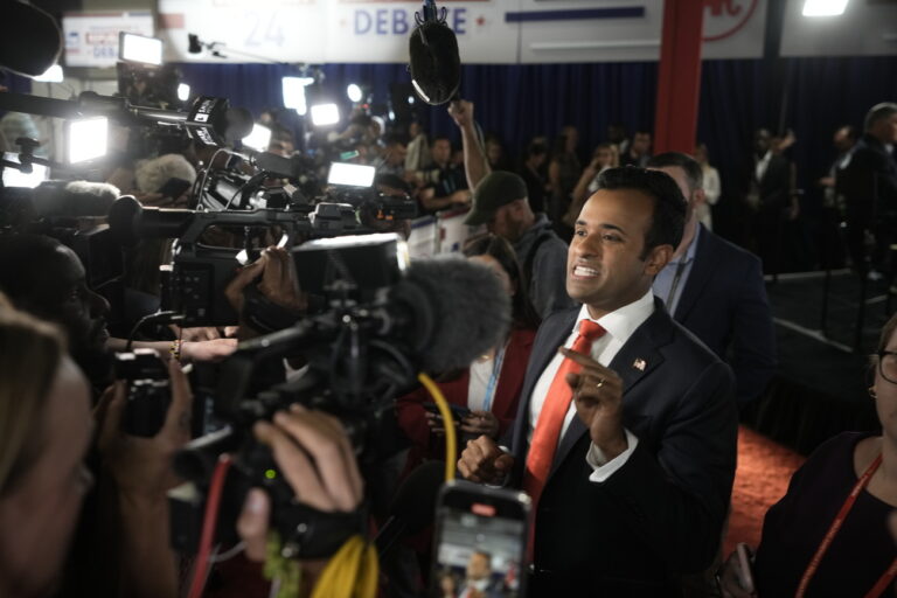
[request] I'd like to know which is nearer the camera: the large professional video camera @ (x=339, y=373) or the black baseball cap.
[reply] the large professional video camera
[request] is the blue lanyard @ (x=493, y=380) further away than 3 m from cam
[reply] no
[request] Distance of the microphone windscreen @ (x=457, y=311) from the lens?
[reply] 1.11 m
